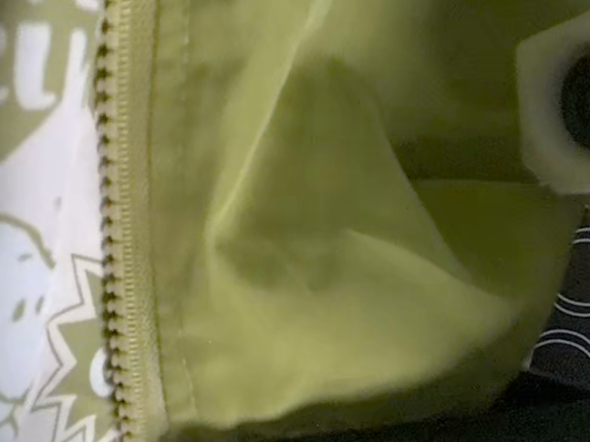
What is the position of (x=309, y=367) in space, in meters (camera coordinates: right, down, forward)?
(0.002, 0.026, 0.122)

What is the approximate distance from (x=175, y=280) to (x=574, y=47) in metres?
0.09

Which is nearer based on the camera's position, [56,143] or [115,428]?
[56,143]

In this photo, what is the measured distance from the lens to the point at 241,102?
0.375ft

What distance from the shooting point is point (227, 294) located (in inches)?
4.52

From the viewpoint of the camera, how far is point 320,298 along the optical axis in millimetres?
122

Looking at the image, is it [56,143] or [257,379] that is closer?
[56,143]

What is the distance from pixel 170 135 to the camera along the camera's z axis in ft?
0.35

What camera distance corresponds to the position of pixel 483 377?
0.484ft

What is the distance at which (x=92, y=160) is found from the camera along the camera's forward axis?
0.10 m

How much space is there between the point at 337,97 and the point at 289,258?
39 millimetres

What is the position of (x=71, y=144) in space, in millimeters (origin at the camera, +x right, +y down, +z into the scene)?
(-35, -13, 97)

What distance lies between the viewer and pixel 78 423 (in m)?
0.11

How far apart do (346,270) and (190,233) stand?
0.03 meters

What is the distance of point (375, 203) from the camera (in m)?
0.14

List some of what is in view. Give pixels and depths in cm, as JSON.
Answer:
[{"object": "zipper teeth", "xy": [112, 166], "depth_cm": 10.4}]

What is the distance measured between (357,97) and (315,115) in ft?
0.05
